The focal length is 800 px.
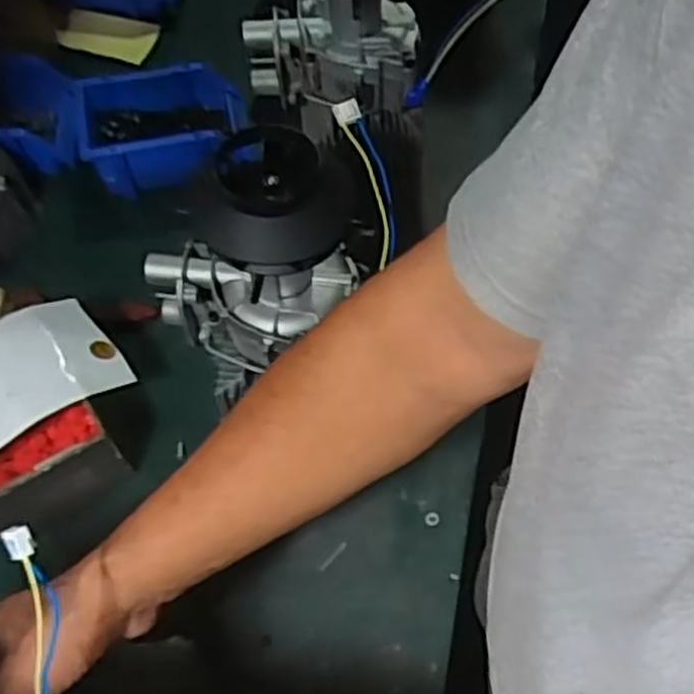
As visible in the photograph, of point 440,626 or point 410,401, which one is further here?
point 440,626

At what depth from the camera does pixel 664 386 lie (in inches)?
8.52

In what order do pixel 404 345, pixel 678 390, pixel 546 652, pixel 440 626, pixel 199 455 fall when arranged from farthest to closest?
pixel 440 626, pixel 199 455, pixel 404 345, pixel 546 652, pixel 678 390

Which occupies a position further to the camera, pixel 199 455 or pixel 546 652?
pixel 199 455

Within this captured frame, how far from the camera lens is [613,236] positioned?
24.5cm

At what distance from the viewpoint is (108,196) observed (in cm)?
97.0

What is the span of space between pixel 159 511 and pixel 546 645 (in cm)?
21.9

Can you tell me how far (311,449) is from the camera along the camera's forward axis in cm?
39.9

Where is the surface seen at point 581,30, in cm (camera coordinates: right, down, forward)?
(7.9, -10.5, 26.8)

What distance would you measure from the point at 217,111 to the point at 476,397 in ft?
2.381

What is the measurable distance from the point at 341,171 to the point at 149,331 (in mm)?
379

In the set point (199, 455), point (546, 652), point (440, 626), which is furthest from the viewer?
point (440, 626)

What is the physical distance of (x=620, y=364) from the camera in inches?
9.26

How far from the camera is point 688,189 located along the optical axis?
21.1 cm

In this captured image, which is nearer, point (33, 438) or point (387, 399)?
point (387, 399)

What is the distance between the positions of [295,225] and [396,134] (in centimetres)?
28.6

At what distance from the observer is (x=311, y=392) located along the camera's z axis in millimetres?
391

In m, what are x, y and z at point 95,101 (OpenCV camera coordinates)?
(-0.289, -0.282, 0.967)

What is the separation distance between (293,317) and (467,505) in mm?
272

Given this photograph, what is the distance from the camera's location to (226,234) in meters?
0.514

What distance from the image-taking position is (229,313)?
597 mm

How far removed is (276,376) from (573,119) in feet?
0.656

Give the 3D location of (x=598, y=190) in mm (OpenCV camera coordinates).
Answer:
(84, -52, 265)
